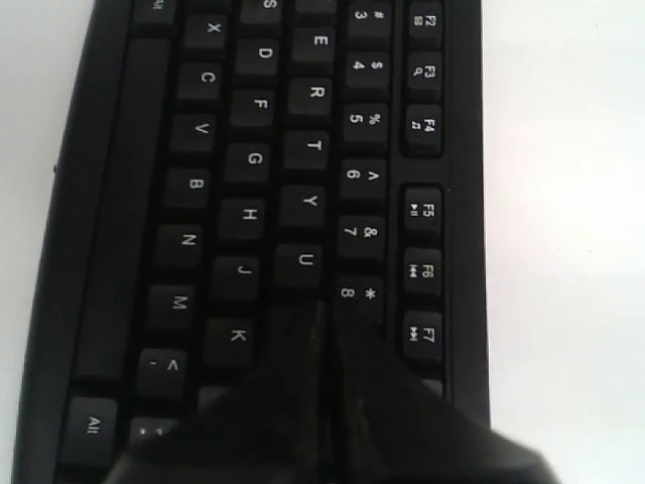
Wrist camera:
Q: Along the gripper's pointing direction, would the keyboard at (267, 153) lie beyond a 9 cm advance?
A: no
Q: Q: in the gripper's own frame, how should the end effector translate to align with the keyboard in centimeters? Use signs: + is left and up.
A: (1.9, 3.7)
